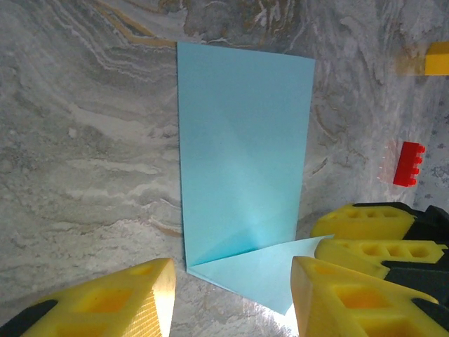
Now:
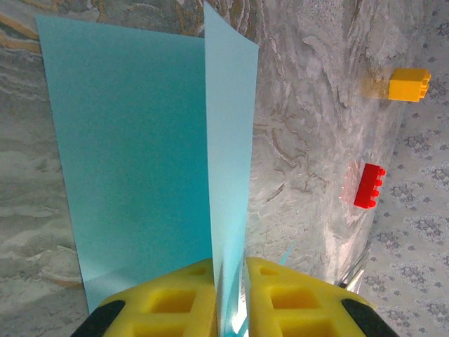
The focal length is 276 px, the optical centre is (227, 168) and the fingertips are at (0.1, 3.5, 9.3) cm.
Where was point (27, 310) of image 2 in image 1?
[141, 248]
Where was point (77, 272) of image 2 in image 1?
[173, 222]
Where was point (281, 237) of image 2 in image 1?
[326, 210]
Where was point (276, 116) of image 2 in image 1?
[319, 93]
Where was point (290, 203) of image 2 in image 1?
[332, 177]
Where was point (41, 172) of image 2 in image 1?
[151, 138]
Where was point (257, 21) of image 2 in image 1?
[301, 7]
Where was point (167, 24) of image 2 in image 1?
[233, 16]
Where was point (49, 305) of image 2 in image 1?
[155, 247]
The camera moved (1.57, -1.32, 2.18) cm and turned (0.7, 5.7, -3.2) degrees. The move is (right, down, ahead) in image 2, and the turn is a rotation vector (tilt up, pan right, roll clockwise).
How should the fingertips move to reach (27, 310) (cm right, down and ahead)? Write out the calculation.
In image 1: (141, 248)
Lens distortion: small
With the camera's turn undone = (141, 248) rotated by (-0.7, -5.7, 3.2) degrees = (105, 249)
Disparity in x = 105 - 27 = 78 px
Pixels from centre = 105 - 227 = -122 px
Depth = (focal length · move right - pixels from centre · move ahead) / disparity = (276 · 1.57 - (-122) · 2.18) / 78 = (433.32 - (-265.96)) / 78 = 699.28 / 78 = 9.0 cm
Right of the camera = (x - centre x) · depth / focal length = (27 - 227) · 9.0 / 276 = -6.5 cm
Down from the camera = (y - centre y) · depth / focal length = (310 - 168) · 9.0 / 276 = 4.6 cm
From the fingertips = (right, down, depth) - fingertips = (-6.5, 4.6, 9.0) - (0.1, 3.5, 9.3) = (-6.6, 1.1, -0.3) cm
If I closed now, would that point be between the fingertips? no
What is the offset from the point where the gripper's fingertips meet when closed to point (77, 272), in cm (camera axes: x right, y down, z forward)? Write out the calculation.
In image 1: (173, 222)
Lens distortion: small
With the camera's turn undone = (173, 222) rotated by (-0.7, -5.7, 3.2) degrees = (141, 223)
Disparity in x = 141 - 77 = 64 px
Pixels from centre = 141 - 227 = -86 px
Depth = (focal length · move right - pixels from centre · move ahead) / disparity = (276 · 1.57 - (-86) · 2.18) / 64 = (433.32 - (-187.48)) / 64 = 620.8 / 64 = 9.7 cm
Right of the camera = (x - centre x) · depth / focal length = (77 - 227) · 9.7 / 276 = -5.3 cm
Down from the camera = (y - centre y) · depth / focal length = (272 - 168) · 9.7 / 276 = 3.7 cm
From the fingertips = (right, down, depth) - fingertips = (-5.3, 3.7, 9.7) - (0.1, 3.5, 9.3) = (-5.4, 0.2, 0.4) cm
If I closed now, would that point be between the fingertips? no
